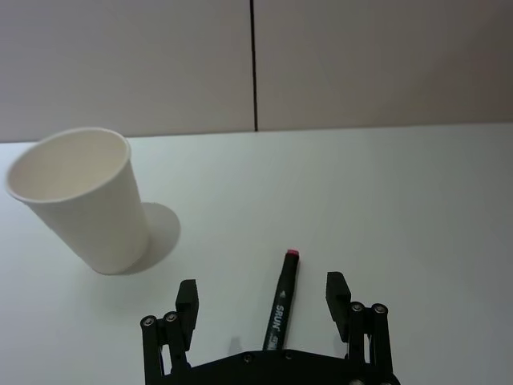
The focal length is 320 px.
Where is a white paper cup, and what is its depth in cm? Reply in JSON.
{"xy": [85, 200], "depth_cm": 23.0}
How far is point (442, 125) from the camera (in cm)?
45.8
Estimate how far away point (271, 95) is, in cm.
42.0
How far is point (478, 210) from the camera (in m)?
0.353
